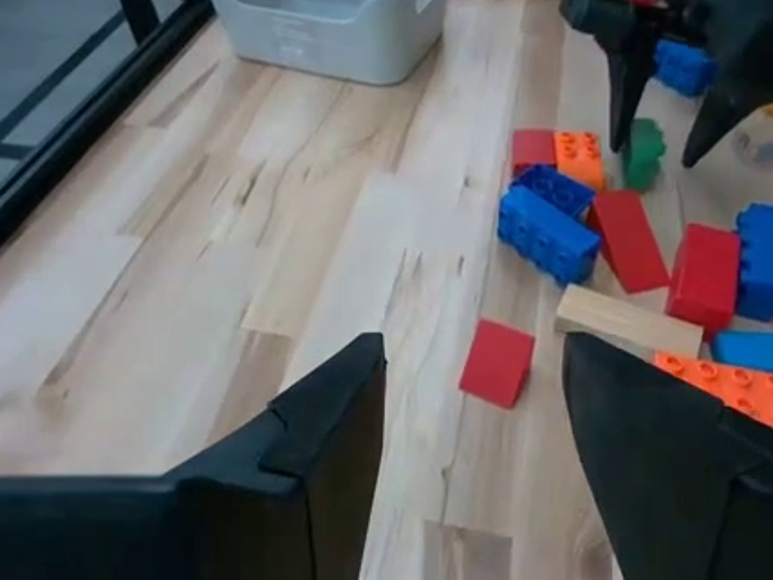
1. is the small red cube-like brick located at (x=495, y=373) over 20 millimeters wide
Yes.
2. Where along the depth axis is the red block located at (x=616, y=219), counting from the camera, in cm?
Approx. 36.4 centimeters.
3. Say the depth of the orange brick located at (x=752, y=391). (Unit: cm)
Approx. 28.3 centimeters.
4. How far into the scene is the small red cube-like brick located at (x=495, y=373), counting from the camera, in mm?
Approx. 306 millimeters.
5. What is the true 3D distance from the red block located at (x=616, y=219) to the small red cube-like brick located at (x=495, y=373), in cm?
Approx. 13.2 centimeters.
